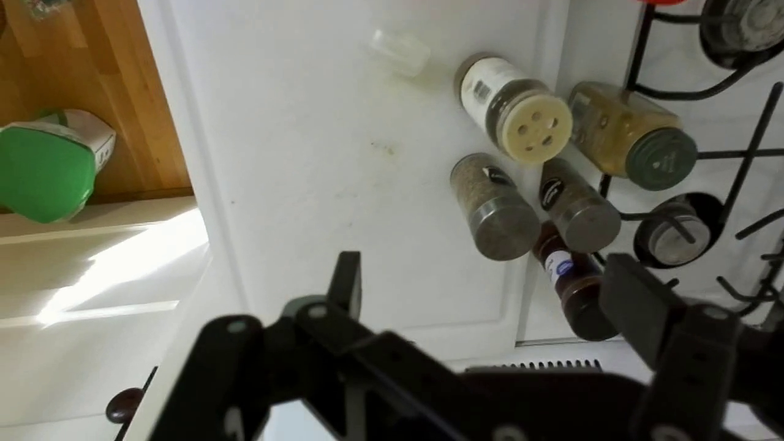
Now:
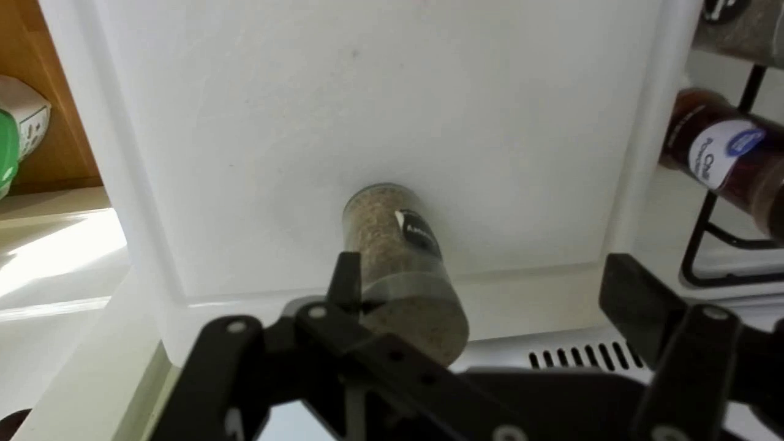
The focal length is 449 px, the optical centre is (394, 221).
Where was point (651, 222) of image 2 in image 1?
[543, 290]
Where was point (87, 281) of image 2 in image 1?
[154, 286]
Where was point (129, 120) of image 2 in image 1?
[235, 253]
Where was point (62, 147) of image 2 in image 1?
[123, 166]
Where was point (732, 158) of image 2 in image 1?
[557, 275]
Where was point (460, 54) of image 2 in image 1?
[406, 222]
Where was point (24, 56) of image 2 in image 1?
[95, 94]
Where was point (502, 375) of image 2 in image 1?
on the gripper
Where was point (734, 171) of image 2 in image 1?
[557, 283]
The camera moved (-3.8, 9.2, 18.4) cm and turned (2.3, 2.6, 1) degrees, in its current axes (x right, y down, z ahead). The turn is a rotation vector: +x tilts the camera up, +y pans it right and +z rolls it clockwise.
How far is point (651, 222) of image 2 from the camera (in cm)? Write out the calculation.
Same point in image 1: (543, 290)
Lens distortion: small
Without the rotation = (543, 290) rotated by (-2.3, -2.6, -1) degrees = (523, 305)
Disparity in x = 523 − 651 = -128 px
Pixels from centre = 523 − 394 = 129 px
Depth = (focal length × move right − pixels from centre × move ahead) / disparity = (449 × (-3.8) − 129 × 18.4) / (-128) = (-1706.2 − 2373.6) / (-128) = -4079.8 / (-128) = 31.9 cm
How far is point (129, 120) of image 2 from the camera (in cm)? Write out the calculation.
Same point in image 1: (235, 253)
Lens distortion: small
Without the rotation = (235, 253) rotated by (-2.3, -2.6, -1) degrees = (212, 275)
Disparity in y = 275 − 120 = 155 px
Pixels from centre = 275 − 221 = 54 px
Depth = (focal length × move down − pixels from centre × move ahead) / disparity = (449 × 9.2 − 54 × 18.4) / 155 = (4130.8 − 993.6) / 155 = 3137.2 / 155 = 20.2 cm
